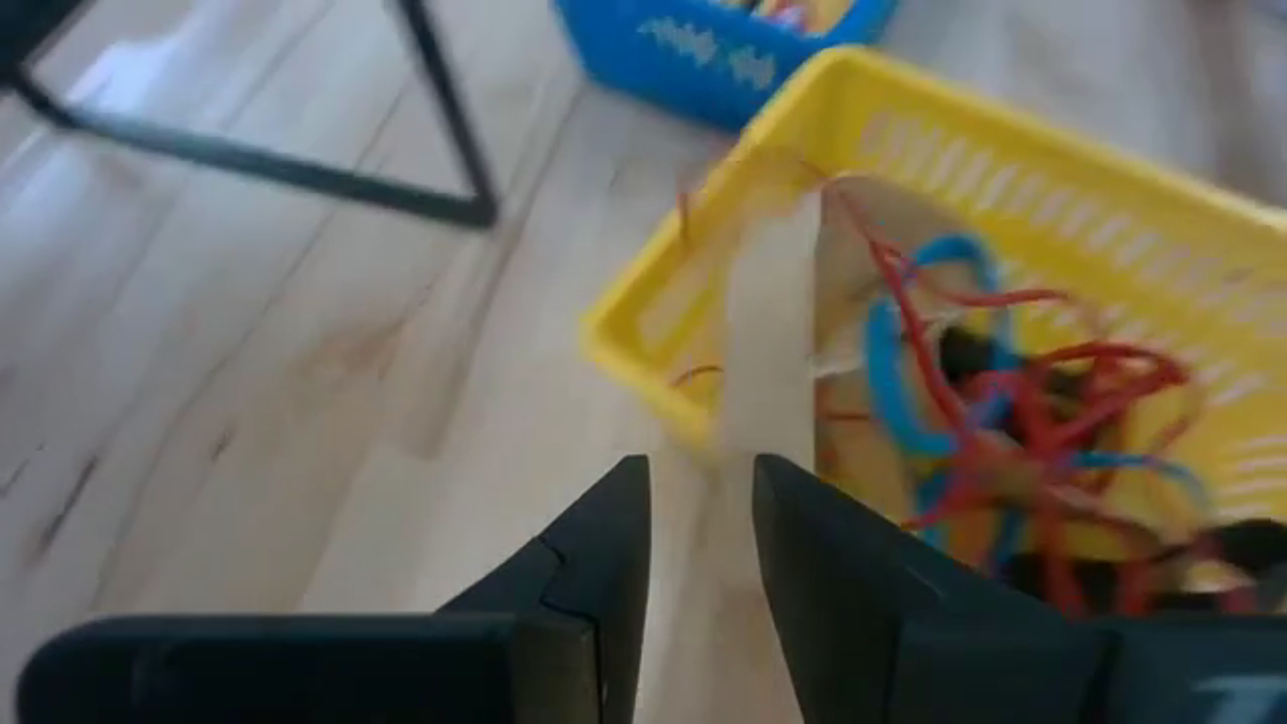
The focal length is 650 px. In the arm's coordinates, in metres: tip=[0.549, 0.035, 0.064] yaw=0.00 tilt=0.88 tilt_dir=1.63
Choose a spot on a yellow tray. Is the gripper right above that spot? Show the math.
Yellow tray: pixel (1100, 228)
Where the gripper would land: (707, 576)
Gap right in the picture: about 0.101 m
Gap up in the picture: about 0.073 m
Picture right, in the arm's axes = (cos(yaw), sin(yaw)) = (cos(0.00), sin(0.00)) = (1.000, 0.000)
Picture up, in the arm's axes = (-sin(yaw), cos(yaw)) = (0.000, 1.000)
Move = gap right * picture right + gap up * picture up = 0.101 * (1.000, 0.000) + 0.073 * (0.000, 1.000) = (0.101, 0.073) m
Goal = tip + move = (0.549, 0.035) + (0.101, 0.073) = (0.650, 0.108) m
Distance to move = sqrt(0.101^2 + 0.073^2) = 0.125 m
Lined up (within 0.02 m)? 0.125 >= 0.02, so no
